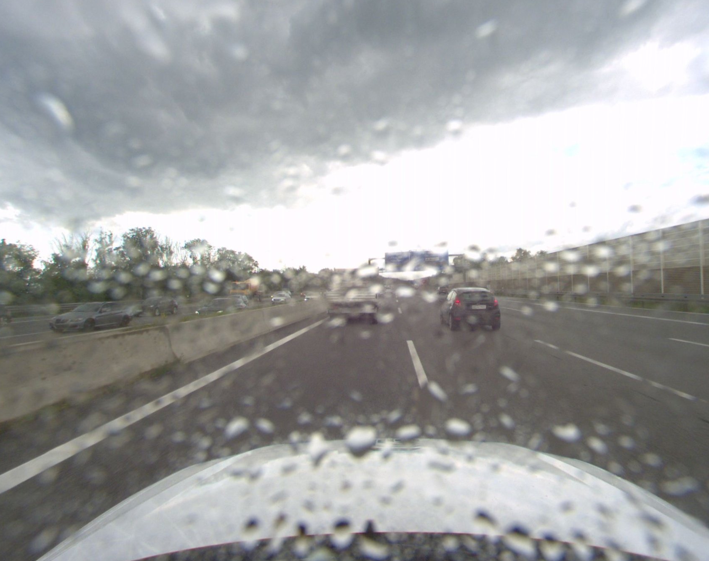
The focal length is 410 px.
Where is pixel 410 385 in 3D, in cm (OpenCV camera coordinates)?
(89, 162, 634)

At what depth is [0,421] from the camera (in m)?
4.79

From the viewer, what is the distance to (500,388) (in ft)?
19.6

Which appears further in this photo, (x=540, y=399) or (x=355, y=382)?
(x=355, y=382)

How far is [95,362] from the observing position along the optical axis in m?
6.48

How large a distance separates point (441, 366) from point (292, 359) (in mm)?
3241

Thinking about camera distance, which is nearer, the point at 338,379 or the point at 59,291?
the point at 338,379

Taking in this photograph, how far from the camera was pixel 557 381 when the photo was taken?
20.3 ft

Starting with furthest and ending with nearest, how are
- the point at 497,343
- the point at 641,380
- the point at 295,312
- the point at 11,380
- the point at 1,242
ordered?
the point at 1,242 → the point at 295,312 → the point at 497,343 → the point at 641,380 → the point at 11,380

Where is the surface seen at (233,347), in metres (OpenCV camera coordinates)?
(-3.12, 1.74, 10.87)

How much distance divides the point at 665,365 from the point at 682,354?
1.63 meters

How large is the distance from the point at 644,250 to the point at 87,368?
1507 inches

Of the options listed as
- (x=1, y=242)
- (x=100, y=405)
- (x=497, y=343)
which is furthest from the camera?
(x=1, y=242)

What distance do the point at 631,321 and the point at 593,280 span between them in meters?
28.4

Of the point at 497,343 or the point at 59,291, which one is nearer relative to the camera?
the point at 497,343

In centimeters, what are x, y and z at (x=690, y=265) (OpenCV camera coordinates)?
(2361, -102, 2712)

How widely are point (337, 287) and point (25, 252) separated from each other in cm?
8680

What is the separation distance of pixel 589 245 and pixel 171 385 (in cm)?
4475

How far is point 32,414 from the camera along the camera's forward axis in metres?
5.13

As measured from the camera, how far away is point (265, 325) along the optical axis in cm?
1443

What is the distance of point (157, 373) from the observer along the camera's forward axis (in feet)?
25.2

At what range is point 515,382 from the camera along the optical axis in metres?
6.19

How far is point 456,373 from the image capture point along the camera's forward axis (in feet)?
22.9
